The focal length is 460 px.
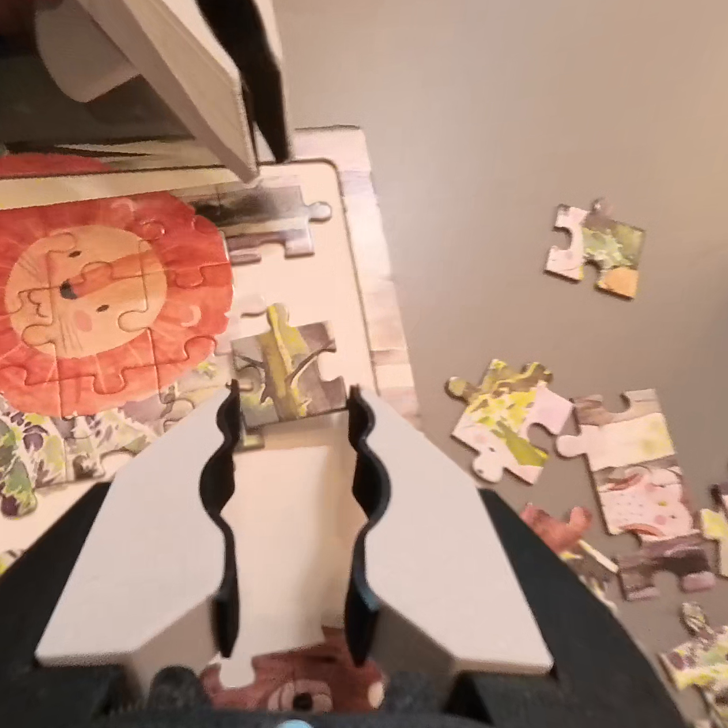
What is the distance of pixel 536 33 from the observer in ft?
0.80

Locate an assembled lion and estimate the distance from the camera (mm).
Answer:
(79, 302), 152 mm

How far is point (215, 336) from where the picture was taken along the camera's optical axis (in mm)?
158

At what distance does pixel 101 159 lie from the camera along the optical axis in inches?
6.85

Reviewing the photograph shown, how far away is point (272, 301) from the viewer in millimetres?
167

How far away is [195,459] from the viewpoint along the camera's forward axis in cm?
9.2

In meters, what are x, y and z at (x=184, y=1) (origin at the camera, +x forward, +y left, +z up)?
(0.126, 0.047, 0.090)

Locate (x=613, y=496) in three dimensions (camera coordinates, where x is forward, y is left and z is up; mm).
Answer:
(165, -81, -47)

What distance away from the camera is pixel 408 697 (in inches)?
2.10

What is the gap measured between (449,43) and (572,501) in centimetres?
19.7

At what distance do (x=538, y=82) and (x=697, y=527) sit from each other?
7.42 inches

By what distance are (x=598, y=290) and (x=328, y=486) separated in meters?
0.13

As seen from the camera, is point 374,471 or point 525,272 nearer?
point 374,471

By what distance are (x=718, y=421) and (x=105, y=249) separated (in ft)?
0.74

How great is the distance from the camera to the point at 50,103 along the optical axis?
17.9 centimetres

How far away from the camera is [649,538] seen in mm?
162
